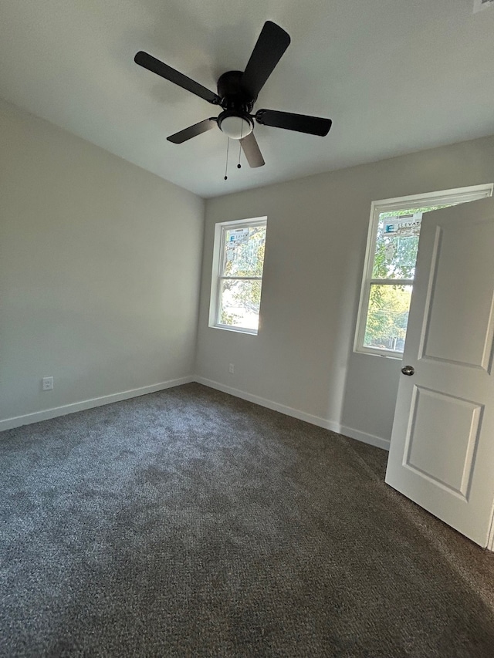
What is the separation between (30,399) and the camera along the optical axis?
8.43 ft

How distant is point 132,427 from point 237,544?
62.6 inches

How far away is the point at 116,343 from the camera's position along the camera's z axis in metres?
3.19

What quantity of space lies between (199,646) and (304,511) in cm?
90

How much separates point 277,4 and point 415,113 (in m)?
1.21

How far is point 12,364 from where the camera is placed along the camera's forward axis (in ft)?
7.97

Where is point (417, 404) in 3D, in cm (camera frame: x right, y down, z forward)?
(120, 53, 193)

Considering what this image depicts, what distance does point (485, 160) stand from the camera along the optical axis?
6.95 feet

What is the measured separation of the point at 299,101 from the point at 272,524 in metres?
2.76

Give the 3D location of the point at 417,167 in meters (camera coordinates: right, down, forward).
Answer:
(1.48, -1.40, 2.39)

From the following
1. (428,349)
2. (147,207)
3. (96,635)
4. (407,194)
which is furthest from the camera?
(147,207)

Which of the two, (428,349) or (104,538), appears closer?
(104,538)

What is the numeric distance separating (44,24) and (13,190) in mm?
1252

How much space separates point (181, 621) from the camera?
1106 millimetres

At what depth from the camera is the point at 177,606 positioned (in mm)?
1157

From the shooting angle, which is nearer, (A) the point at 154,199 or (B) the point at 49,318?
(B) the point at 49,318

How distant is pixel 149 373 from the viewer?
3576 mm

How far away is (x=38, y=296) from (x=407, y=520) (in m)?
3.37

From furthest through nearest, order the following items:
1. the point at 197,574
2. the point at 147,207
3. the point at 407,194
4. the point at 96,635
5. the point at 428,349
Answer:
1. the point at 147,207
2. the point at 407,194
3. the point at 428,349
4. the point at 197,574
5. the point at 96,635

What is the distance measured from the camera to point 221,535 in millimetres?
1525

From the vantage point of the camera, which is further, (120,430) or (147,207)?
(147,207)

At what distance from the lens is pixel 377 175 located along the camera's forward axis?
8.48 feet

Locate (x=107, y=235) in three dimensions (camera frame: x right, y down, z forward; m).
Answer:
(-1.48, -0.99, 2.92)
